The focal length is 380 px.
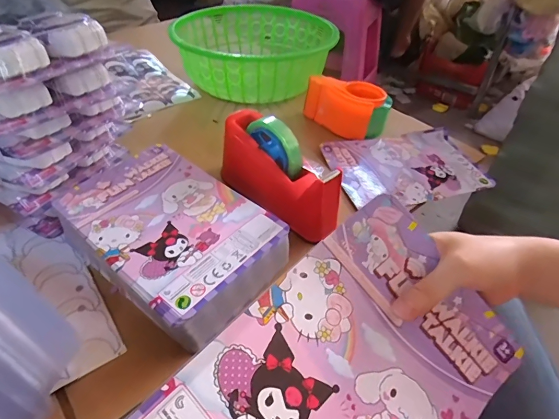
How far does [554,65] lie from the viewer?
77.6 cm

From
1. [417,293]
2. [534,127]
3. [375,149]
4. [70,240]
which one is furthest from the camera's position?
[534,127]

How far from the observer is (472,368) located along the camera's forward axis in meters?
0.286

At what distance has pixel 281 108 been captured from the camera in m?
0.778

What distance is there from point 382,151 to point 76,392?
549 mm

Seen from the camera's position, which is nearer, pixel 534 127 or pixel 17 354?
pixel 17 354

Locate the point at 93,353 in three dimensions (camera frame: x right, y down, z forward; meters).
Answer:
(-0.189, 0.147, 0.384)

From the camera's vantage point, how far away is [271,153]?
1.691 feet

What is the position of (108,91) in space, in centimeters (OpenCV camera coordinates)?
(-21.0, -14.5, 46.2)

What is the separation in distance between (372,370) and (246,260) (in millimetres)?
193

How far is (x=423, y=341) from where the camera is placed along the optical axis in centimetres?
28.4

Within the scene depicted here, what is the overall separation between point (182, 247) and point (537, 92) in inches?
31.37

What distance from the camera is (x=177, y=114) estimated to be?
73.2cm

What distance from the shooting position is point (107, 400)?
0.359 metres

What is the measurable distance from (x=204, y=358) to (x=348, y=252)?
0.431ft

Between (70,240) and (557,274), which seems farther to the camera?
(70,240)

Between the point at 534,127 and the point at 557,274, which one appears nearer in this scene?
the point at 557,274

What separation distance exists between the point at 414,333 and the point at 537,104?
2.414 feet

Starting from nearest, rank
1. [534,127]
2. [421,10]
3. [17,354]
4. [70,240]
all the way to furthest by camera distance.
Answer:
[17,354] → [70,240] → [534,127] → [421,10]

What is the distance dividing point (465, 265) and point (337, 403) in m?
0.127

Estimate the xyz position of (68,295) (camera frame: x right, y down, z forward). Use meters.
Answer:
(-0.240, 0.098, 0.428)

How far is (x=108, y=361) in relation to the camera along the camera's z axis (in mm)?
381

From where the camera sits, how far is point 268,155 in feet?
1.686
